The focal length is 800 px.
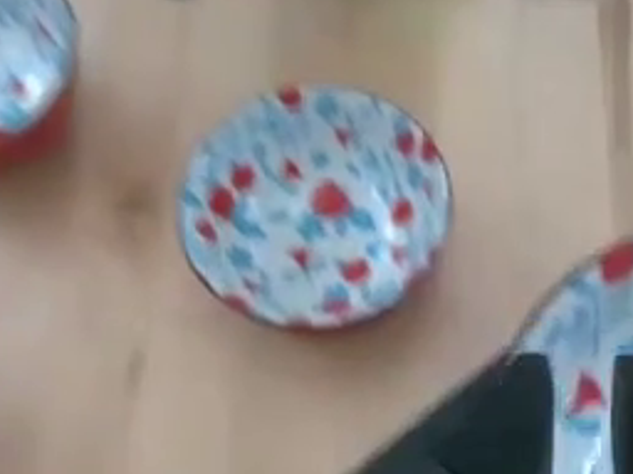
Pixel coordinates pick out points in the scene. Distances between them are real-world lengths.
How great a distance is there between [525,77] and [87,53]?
0.248m

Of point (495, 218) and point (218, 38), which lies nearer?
point (495, 218)

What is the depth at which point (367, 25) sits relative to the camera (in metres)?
0.481

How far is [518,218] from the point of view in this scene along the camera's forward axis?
0.417 metres

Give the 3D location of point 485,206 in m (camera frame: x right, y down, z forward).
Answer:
(0.090, -0.017, 0.422)

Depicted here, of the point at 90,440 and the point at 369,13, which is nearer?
the point at 90,440

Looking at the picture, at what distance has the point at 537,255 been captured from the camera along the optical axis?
16.03 inches

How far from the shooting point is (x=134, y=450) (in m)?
0.398

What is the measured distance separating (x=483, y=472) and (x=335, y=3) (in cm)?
45.1

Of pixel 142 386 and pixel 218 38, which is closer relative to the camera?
pixel 142 386

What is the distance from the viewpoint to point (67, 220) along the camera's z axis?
0.453 metres

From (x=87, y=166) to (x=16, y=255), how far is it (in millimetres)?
58

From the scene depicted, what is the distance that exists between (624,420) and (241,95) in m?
0.404

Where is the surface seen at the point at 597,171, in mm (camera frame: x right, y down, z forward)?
(152, -37, 422)

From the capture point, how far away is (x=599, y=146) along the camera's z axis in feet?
1.401

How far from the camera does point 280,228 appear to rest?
0.416 metres

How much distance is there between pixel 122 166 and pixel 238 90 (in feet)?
0.245

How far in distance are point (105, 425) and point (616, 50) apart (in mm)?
340

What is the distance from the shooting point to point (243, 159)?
40.7cm

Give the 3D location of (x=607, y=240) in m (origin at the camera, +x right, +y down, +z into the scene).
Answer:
(0.152, 0.001, 0.404)

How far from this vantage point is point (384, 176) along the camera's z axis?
40.8cm
